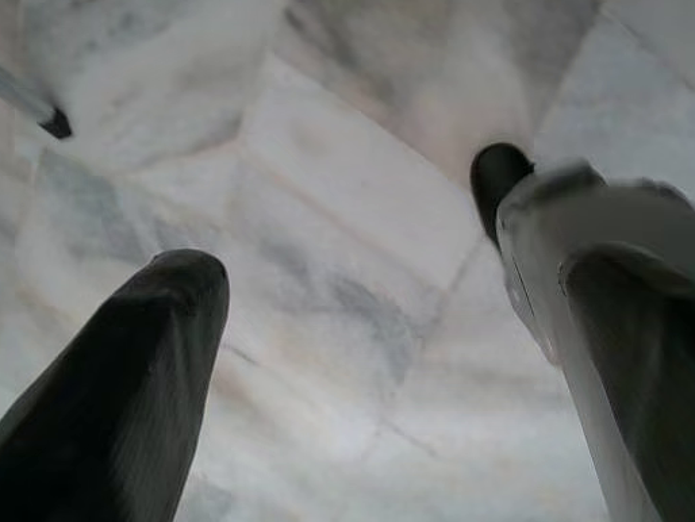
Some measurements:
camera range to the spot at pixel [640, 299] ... 0.078 meters
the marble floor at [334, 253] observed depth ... 0.624 meters
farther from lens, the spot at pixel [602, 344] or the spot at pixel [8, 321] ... the spot at pixel [8, 321]
